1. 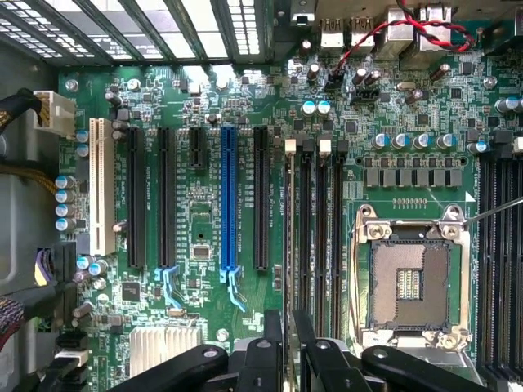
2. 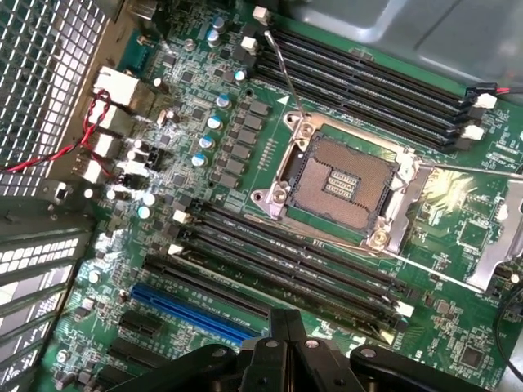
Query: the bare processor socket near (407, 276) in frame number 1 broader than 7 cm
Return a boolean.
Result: false
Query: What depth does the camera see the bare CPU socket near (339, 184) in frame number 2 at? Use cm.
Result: 21.2
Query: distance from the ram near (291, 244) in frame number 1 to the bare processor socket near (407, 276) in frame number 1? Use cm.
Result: 7.9
